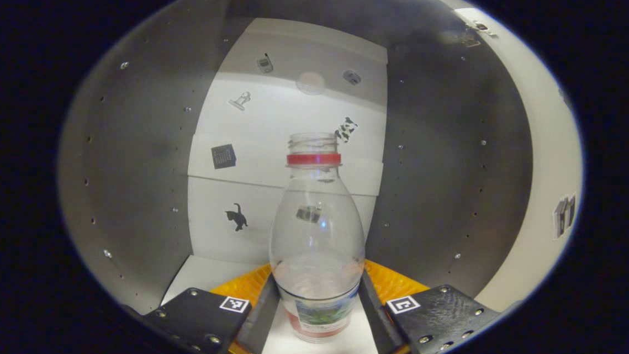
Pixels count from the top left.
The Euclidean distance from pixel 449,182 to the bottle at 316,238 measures 219 millimetres.
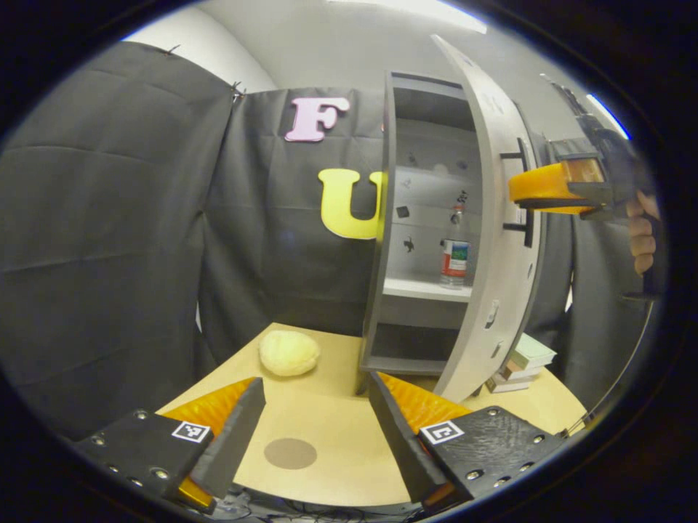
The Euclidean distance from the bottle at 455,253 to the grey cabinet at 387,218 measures 225 millimetres.
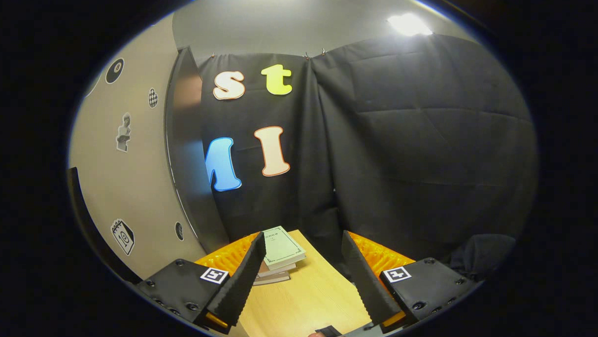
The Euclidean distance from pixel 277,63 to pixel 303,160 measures 792 millimetres.
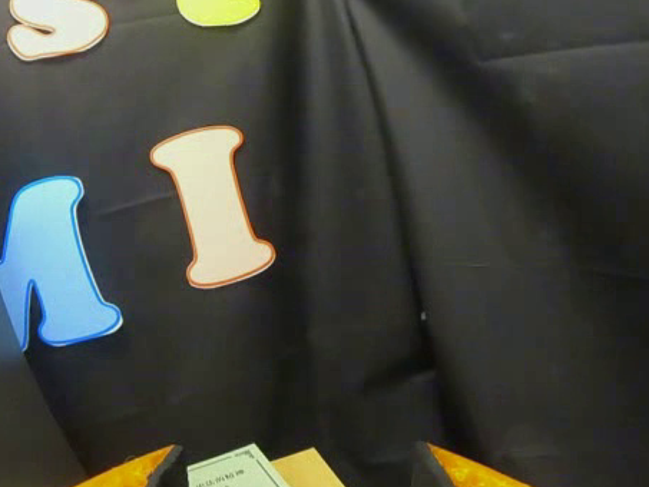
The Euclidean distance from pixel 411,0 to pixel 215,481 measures 937 millimetres.
